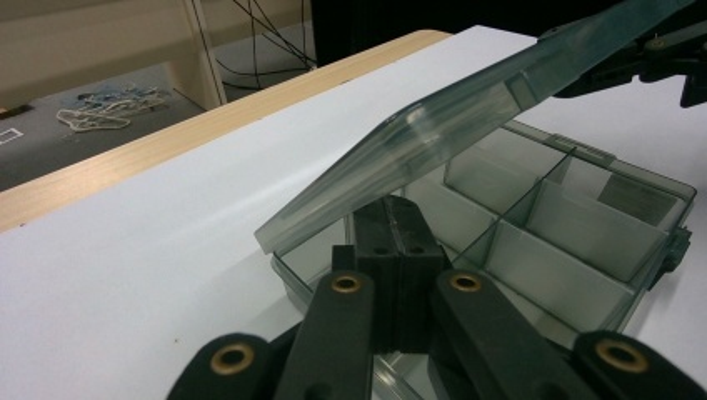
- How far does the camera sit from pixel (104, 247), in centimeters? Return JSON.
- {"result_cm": 23}
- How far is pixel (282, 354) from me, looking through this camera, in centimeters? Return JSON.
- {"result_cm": 6}
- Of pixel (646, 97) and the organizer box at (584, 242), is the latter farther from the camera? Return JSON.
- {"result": false}
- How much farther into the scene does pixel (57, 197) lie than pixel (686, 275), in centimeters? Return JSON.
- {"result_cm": 10}
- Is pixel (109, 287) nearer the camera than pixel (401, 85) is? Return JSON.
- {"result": true}
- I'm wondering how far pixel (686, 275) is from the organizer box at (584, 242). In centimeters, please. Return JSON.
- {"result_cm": 6}
